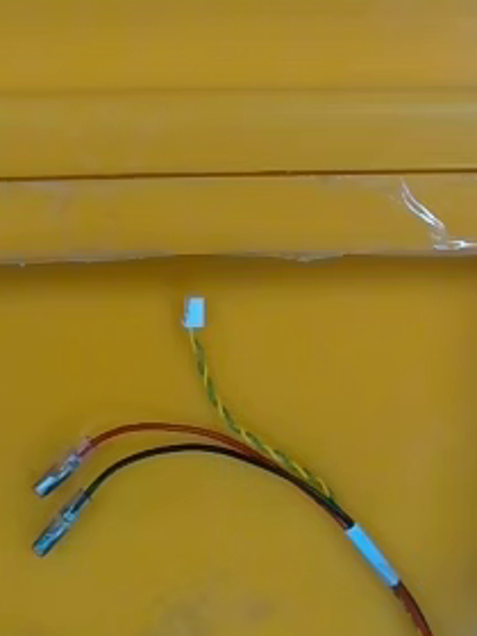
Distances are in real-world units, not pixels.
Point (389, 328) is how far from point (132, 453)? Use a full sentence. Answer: distance from point (132, 453) to point (389, 328) is roughly 8.1 cm
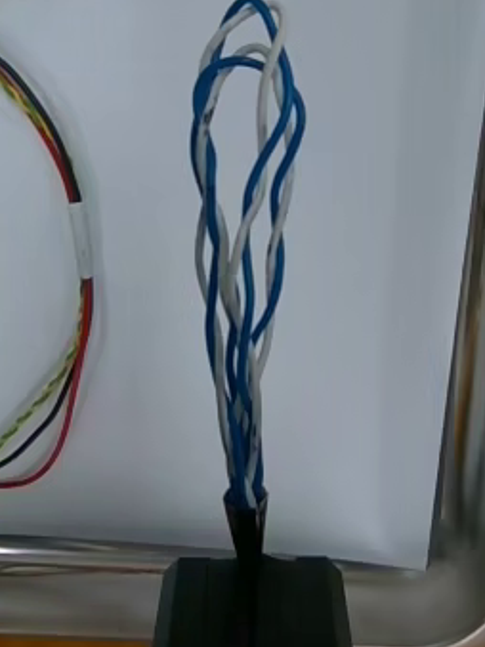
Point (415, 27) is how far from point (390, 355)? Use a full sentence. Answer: distance from point (390, 355) to point (415, 27) is roughly 10.0 cm
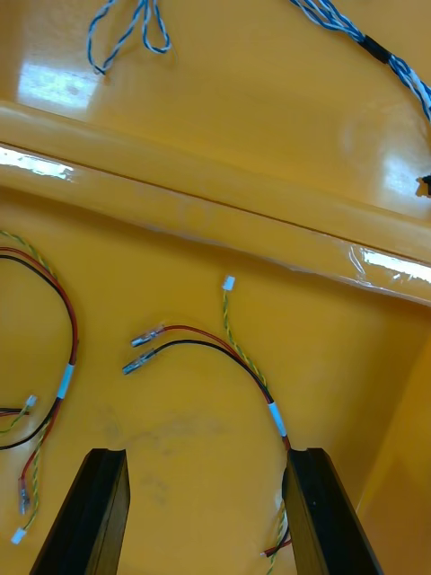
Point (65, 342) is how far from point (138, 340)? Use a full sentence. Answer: distance from point (138, 340) to point (65, 342) is roughly 4.4 cm
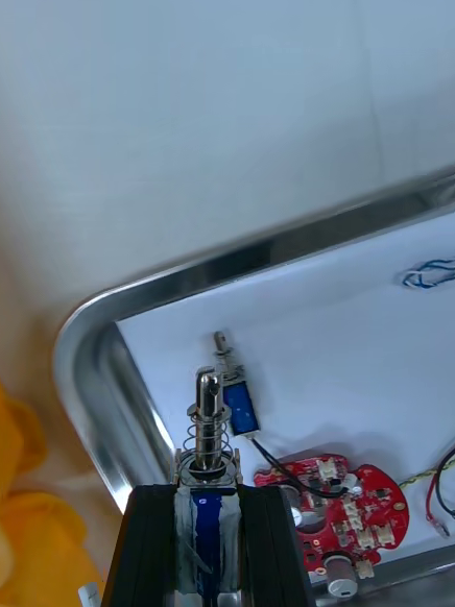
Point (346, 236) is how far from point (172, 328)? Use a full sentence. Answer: distance from point (172, 328) to point (346, 236) is roughly 8.8 cm
